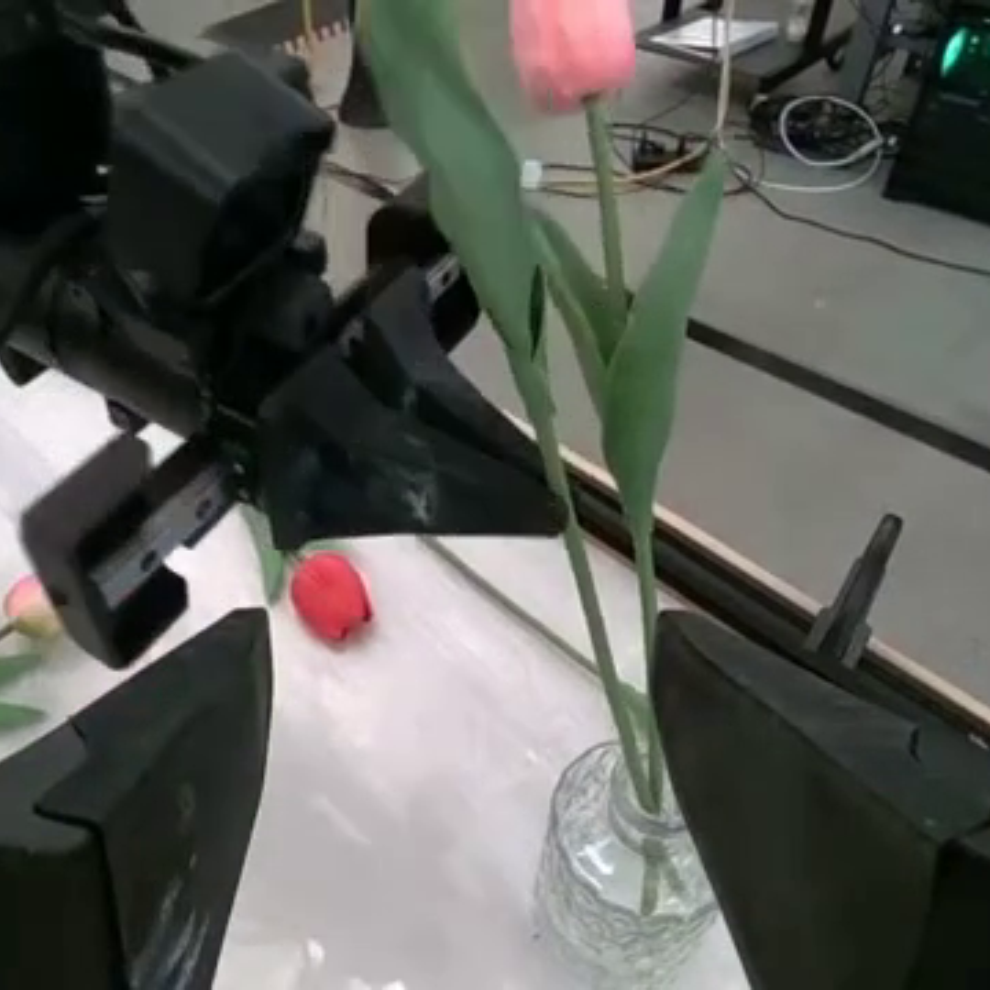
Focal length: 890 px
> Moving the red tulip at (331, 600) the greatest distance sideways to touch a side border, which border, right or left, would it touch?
right
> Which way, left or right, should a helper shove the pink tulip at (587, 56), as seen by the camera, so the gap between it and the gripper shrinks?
left
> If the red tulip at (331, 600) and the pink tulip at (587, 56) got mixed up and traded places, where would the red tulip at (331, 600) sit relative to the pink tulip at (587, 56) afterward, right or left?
right
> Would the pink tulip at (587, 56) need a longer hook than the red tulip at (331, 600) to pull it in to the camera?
no
